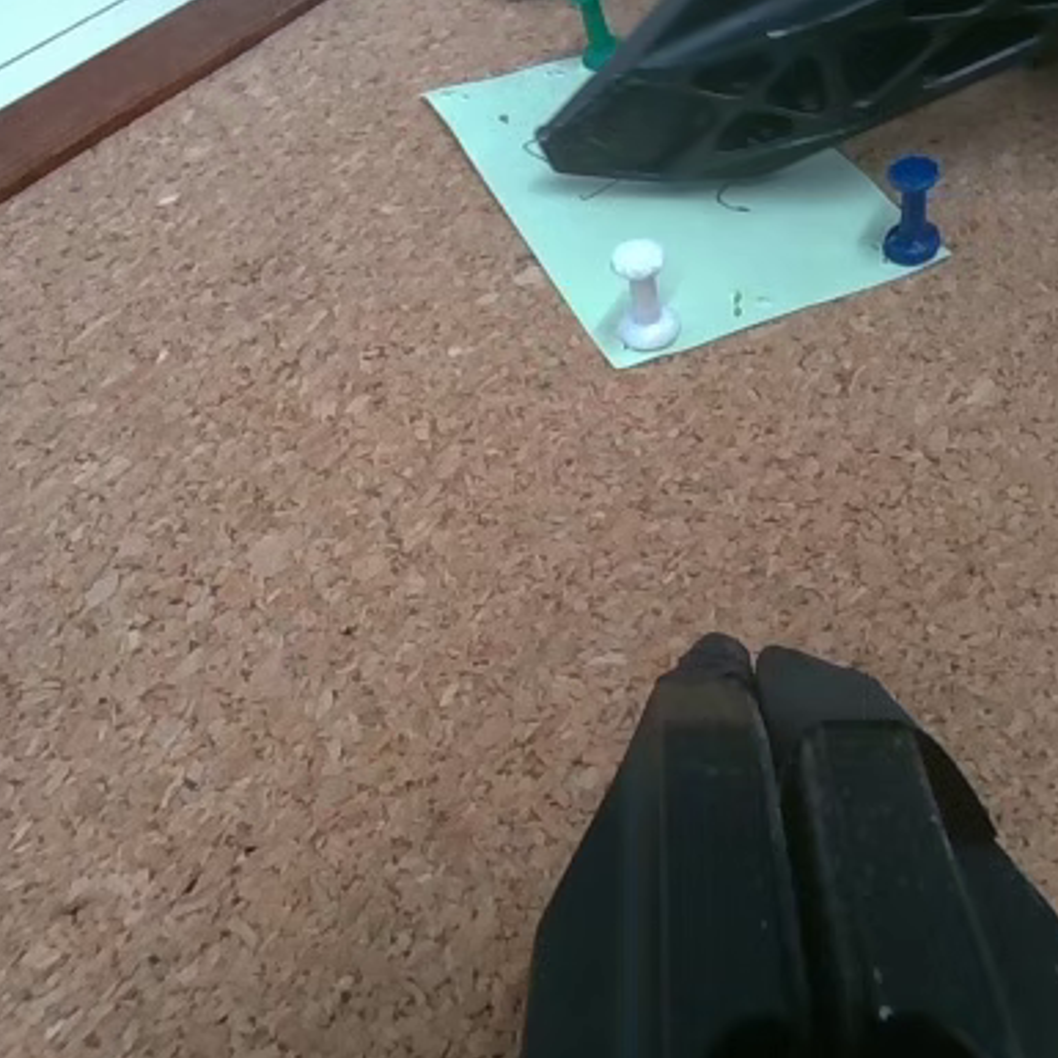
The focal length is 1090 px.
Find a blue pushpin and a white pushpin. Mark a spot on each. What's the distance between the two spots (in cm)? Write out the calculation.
Blue pushpin: pixel (913, 243), depth ≈ 14.6 cm
White pushpin: pixel (649, 325), depth ≈ 13.6 cm
Gap across the image ≈ 3.8 cm
Depth gap = 14.6 - 13.6 = 1.0 cm
Total distance = sqrt(gap across the image^2 + depth gap^2) = sqrt(3.8^2 + 1.0^2) = 3.9 cm
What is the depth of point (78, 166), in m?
0.164
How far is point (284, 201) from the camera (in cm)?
15.7
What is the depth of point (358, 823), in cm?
9.9
